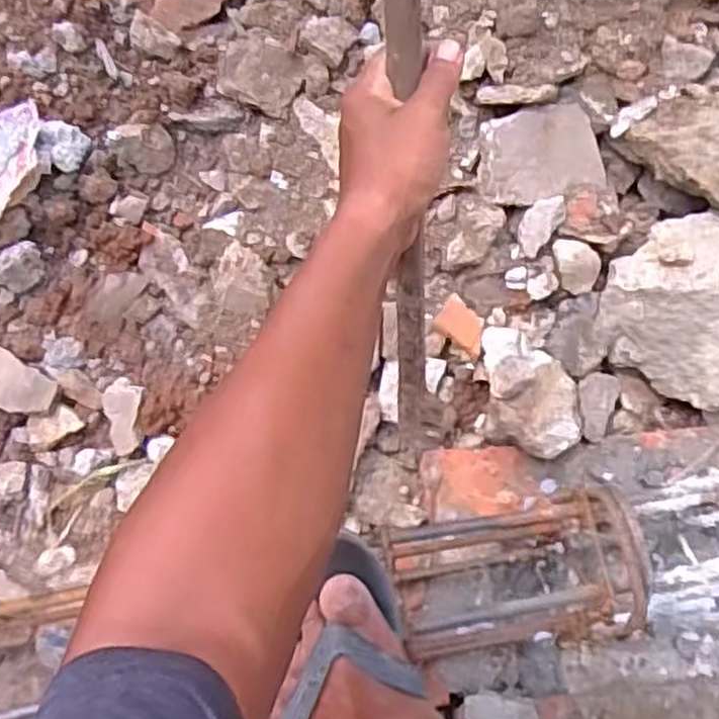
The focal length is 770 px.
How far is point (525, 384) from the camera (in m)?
0.786
